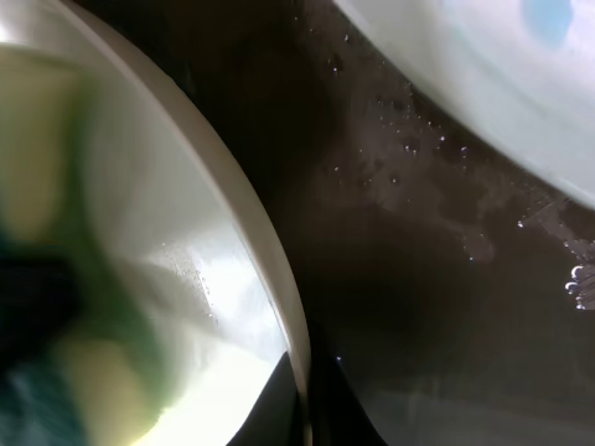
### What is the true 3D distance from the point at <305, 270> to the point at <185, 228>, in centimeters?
3.5 cm

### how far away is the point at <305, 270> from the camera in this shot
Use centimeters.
9.1 cm

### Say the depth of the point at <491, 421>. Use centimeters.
8.5 cm

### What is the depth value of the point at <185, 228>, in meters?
0.105 m

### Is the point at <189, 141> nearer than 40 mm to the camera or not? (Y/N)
N

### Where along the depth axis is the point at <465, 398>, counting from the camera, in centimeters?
8.5 cm

